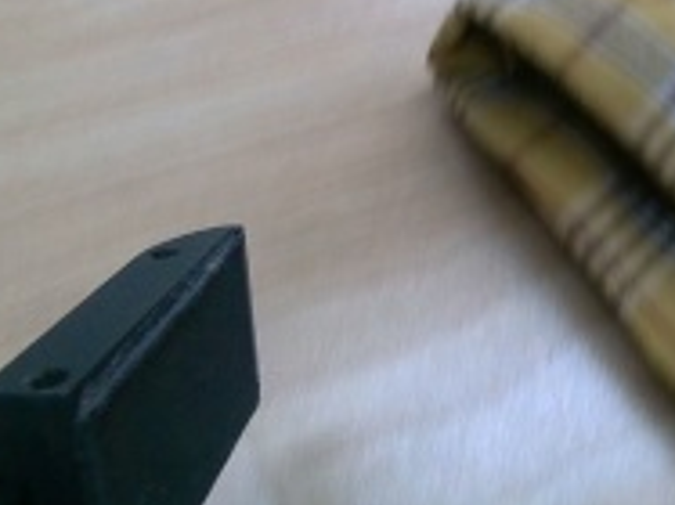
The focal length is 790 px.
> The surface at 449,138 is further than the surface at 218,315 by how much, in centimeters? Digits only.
7.2
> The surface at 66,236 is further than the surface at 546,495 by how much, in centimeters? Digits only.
3.9
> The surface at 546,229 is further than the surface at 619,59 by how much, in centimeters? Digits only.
2.3
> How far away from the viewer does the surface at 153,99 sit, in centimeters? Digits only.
17.4
